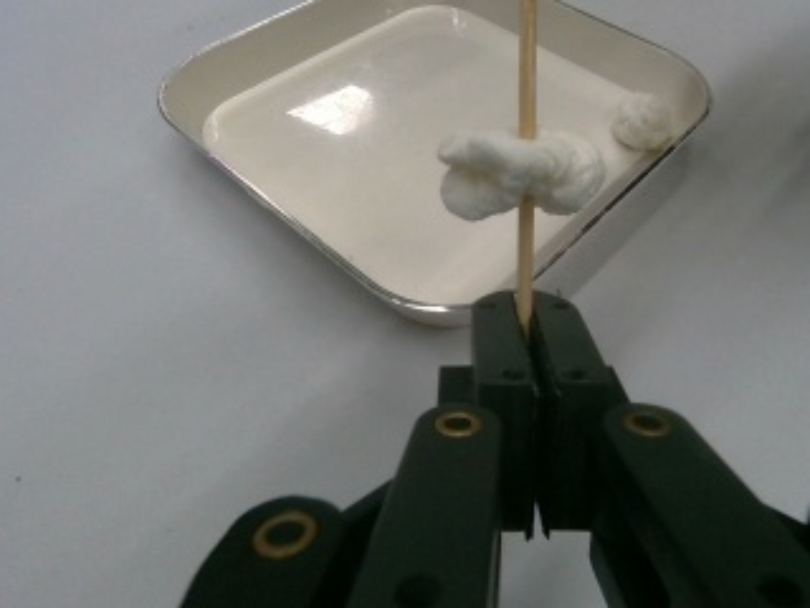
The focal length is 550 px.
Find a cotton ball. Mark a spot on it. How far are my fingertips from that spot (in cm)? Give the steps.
Where the fingertips would meet: pixel (507, 340), depth: about 11.4 cm
Cotton ball: pixel (641, 125), depth: about 19.2 cm
Ahead = object depth - fingertip depth = 19.2 - 11.4 = 7.8 cm
Right of the fingertips: about 5.4 cm
Down from the fingertips: about -7.0 cm
Total distance = sqrt(ahead^2 + right^2 + down^2) = sqrt(7.8^2 + 5.4^2 + (-7.0)^2) = 11.8 cm
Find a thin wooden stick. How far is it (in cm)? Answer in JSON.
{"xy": [530, 127], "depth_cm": 10.4}
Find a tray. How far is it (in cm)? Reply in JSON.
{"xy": [320, 102], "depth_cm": 20.9}
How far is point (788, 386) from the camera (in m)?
0.148
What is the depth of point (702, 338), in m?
0.156
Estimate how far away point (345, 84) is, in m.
0.215
